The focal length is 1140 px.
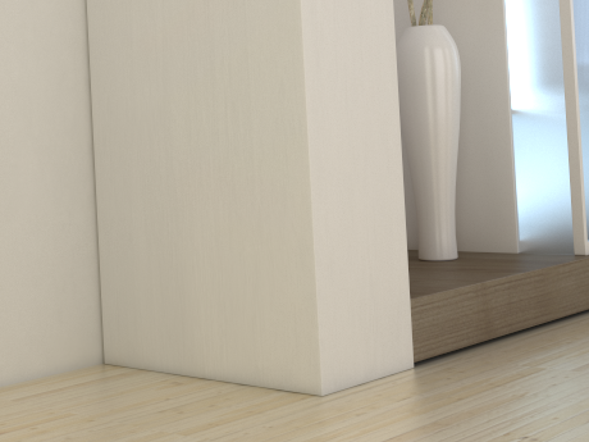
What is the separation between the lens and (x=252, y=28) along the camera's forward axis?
2.54 m

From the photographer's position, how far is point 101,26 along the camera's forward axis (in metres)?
2.86

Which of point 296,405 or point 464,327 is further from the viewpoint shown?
point 464,327

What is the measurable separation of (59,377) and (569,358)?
1235mm

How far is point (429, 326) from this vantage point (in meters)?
2.83

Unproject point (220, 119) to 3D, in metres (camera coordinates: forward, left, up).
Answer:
(2.63, 0.17, 0.23)

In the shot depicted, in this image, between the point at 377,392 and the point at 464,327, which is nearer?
the point at 377,392

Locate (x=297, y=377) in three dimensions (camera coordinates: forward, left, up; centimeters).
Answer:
(254, 0, -34)

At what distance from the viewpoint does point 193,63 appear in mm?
2665

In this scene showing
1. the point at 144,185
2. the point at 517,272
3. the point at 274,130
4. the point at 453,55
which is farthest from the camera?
the point at 453,55

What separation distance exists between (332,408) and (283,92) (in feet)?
2.23

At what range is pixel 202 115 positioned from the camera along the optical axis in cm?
266

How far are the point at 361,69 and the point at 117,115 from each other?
65 cm

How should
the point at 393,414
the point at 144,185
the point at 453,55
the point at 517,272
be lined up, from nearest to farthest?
1. the point at 393,414
2. the point at 144,185
3. the point at 517,272
4. the point at 453,55

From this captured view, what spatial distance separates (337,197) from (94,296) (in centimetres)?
77

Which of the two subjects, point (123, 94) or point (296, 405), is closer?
point (296, 405)

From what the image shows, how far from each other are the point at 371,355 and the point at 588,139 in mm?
1292

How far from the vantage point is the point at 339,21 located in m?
2.55

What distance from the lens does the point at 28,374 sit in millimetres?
2785

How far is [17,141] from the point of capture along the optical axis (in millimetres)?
2744

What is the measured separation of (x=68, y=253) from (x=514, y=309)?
1.20 m

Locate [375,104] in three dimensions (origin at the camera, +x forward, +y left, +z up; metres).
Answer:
(2.66, -0.19, 0.27)

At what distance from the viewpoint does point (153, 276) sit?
2.82 meters
